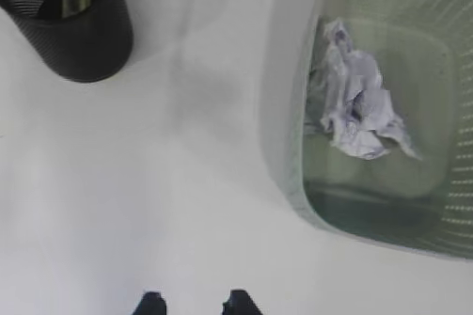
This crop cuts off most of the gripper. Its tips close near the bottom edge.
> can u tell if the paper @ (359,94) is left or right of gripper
That's right.
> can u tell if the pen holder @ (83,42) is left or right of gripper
That's left.
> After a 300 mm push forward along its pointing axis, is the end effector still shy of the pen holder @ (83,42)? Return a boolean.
false
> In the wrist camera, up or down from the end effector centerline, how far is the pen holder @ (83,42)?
Jog 47 mm up.
